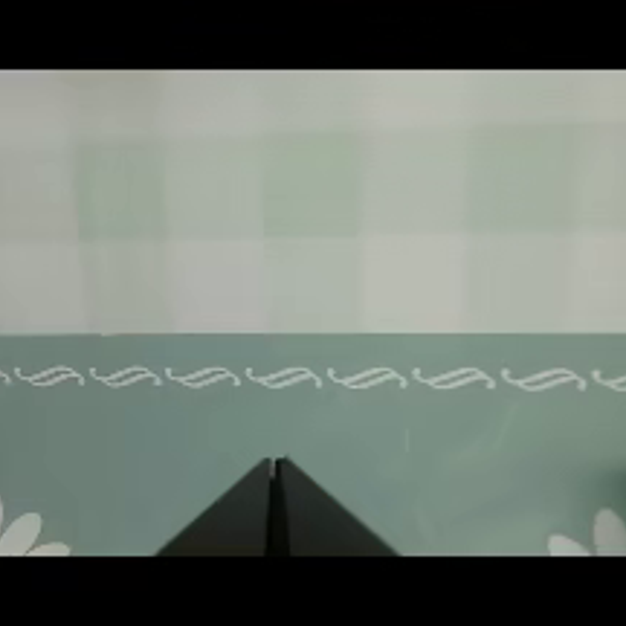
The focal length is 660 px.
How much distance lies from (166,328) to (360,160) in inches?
4.30

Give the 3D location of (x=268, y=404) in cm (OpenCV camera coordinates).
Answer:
(-2.0, 4.1, 29.2)

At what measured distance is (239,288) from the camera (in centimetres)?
28.4

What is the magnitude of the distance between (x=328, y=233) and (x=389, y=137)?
1.72 inches

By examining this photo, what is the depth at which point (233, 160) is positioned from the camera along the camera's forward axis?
27.4 centimetres

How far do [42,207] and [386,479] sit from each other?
0.192 metres

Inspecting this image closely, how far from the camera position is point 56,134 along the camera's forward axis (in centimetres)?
27.7

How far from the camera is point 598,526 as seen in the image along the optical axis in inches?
11.40

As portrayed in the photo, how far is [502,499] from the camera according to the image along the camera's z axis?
0.291 metres

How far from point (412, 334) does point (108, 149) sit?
149 mm

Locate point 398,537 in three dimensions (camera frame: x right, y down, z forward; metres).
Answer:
(0.039, 0.101, 0.298)

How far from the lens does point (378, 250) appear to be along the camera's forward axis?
0.276 meters

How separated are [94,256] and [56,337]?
0.139 feet

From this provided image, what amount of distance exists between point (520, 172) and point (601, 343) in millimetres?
76

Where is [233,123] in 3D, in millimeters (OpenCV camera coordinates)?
(-32, -76, 271)

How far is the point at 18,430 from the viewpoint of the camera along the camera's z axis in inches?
11.99

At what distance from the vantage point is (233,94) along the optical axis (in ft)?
0.884

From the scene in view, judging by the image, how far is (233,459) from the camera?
298 millimetres
